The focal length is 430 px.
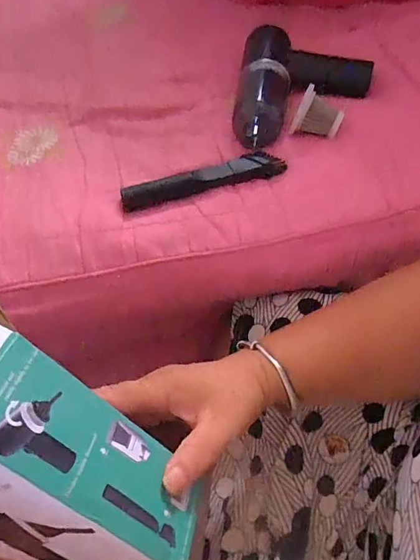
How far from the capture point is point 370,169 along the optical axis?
445 mm

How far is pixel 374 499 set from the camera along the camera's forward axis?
377 mm

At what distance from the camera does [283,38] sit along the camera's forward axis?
1.633 feet

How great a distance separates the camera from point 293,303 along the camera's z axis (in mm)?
421

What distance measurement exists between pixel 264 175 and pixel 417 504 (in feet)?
0.987

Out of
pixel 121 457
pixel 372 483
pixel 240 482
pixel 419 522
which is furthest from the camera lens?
pixel 240 482

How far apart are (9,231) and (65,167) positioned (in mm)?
103

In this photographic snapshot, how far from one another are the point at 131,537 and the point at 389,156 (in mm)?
414

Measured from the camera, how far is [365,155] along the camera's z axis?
45.1 centimetres

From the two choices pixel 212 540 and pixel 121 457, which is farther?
pixel 212 540

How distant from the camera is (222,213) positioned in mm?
406

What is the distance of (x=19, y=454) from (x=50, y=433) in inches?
0.70

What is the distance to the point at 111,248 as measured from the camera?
38.5 centimetres

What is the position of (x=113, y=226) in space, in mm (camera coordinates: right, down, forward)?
(-88, -49, 393)

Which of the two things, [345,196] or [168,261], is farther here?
[345,196]

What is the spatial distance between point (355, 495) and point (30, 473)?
0.980 feet

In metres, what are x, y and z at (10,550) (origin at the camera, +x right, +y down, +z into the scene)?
(-0.148, 0.200, 0.321)

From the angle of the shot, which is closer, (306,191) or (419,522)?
(419,522)

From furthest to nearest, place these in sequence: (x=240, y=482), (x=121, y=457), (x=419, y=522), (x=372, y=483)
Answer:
(x=240, y=482) > (x=372, y=483) > (x=419, y=522) > (x=121, y=457)

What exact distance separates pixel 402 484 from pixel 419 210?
240 mm

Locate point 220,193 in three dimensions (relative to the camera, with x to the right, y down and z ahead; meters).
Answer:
(0.010, -0.083, 0.413)

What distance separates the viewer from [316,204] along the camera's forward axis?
1.392 ft

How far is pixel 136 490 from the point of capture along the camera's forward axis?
0.796 ft
